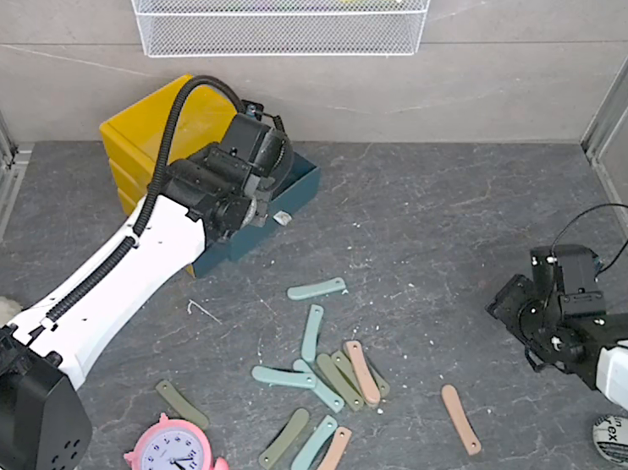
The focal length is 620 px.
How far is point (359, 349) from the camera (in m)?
0.94
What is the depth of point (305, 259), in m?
1.06
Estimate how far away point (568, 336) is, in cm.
63.5
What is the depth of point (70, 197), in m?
1.16
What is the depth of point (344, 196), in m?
1.15
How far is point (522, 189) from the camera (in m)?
1.17
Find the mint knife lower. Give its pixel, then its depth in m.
(301, 463), 0.844 m
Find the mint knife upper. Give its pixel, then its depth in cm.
(305, 291), 101.6 cm
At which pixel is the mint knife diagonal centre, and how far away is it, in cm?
(300, 366), 93.3 cm
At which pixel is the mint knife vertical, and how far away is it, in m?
(311, 337), 0.964 m
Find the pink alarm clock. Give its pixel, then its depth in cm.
(173, 461), 82.2 cm
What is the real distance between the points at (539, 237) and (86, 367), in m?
0.88
